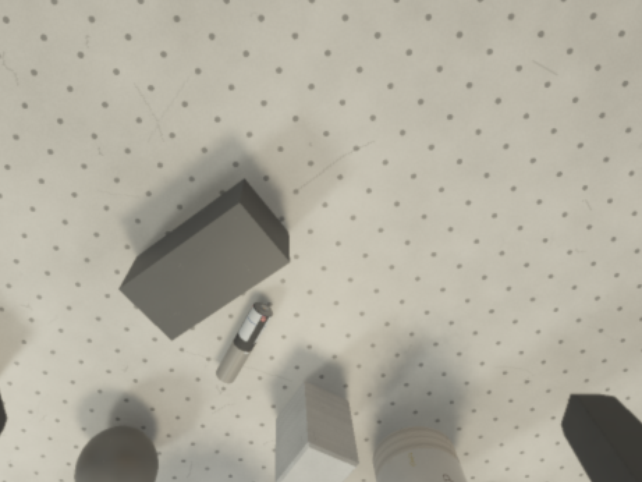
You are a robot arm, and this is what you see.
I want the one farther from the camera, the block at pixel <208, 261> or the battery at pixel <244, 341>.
the battery
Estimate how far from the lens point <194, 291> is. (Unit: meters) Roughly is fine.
0.21 meters
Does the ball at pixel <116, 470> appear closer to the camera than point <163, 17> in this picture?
nope
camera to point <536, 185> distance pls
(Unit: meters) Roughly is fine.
0.23 meters
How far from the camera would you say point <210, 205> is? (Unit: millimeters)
218 millimeters
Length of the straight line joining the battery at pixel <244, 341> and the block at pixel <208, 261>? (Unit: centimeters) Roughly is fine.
6 centimeters
